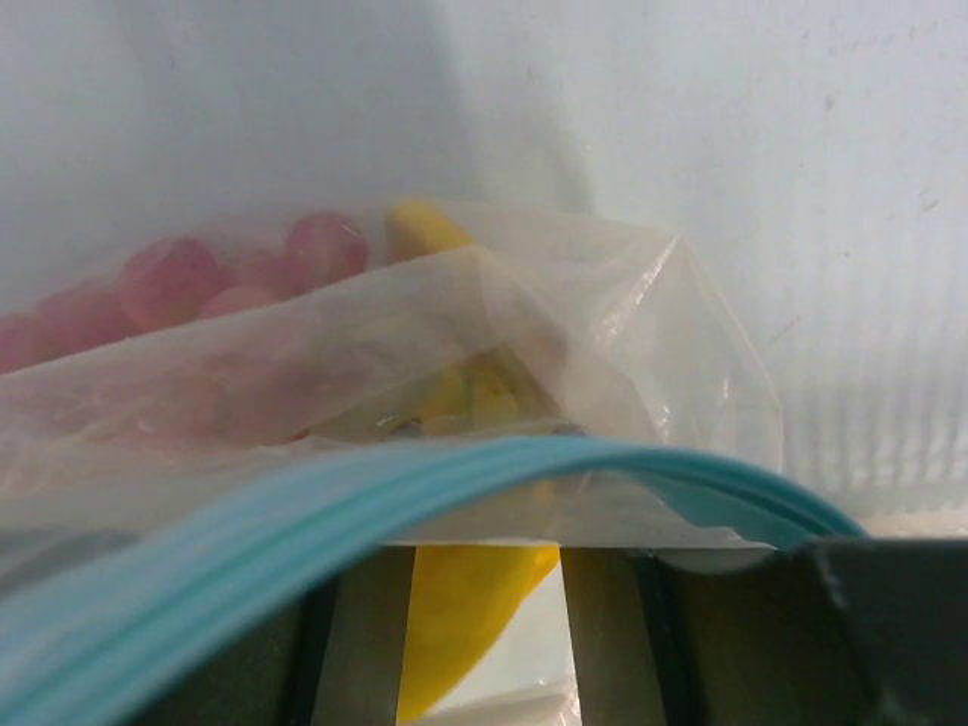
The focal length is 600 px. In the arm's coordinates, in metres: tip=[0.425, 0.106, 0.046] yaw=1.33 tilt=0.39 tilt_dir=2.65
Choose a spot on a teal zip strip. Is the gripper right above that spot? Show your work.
Teal zip strip: at (85, 654)
Where the gripper would land: (486, 427)
Gap right in the picture ≈ -0.032 m
Gap up in the picture ≈ 0.057 m (as if seen from straight overhead; perspective puts the point's pixel below the landing spot)
Picture right, in the arm's axes = (cos(yaw), sin(yaw)) = (cos(1.33), sin(1.33)) = (0.238, 0.971)
Picture up, in the arm's axes = (-sin(yaw), cos(yaw)) = (-0.971, 0.238)
Move = gap right × picture right + gap up × picture up = -0.032 × (0.238, 0.971) + 0.057 × (-0.971, 0.238) = (-0.063, -0.018) m
New position = tip + move = (0.425, 0.106) + (-0.063, -0.018) = (0.362, 0.088) m
Distance to move = √((-0.063)² + (-0.018)²) = 0.066 m
Lined up (within 0.02 m)? 0.066 ≥ 0.02, so no
